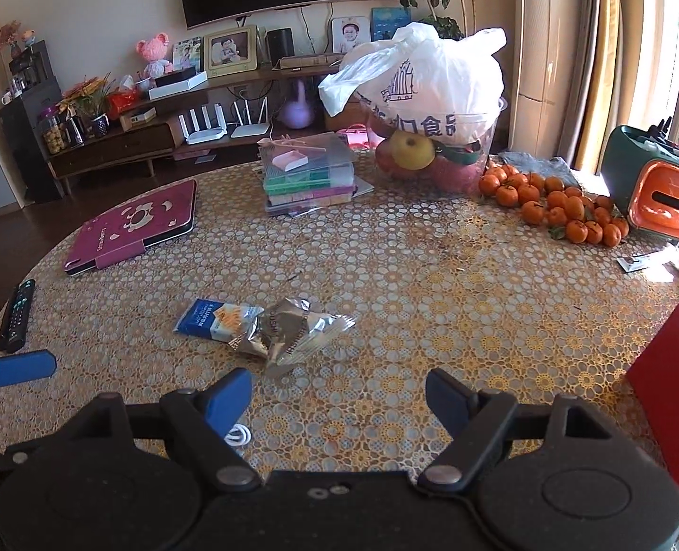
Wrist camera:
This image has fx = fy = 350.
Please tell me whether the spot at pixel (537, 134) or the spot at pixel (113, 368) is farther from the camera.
the spot at pixel (537, 134)
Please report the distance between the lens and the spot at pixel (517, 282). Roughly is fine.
approximately 15 inches
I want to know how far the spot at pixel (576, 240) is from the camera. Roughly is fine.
approximately 16 inches
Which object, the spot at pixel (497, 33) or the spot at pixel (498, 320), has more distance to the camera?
the spot at pixel (497, 33)
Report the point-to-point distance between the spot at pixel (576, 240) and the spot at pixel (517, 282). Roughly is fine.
approximately 5 inches
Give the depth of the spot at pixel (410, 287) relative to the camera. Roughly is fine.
approximately 15 inches
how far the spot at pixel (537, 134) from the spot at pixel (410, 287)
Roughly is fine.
approximately 57 inches
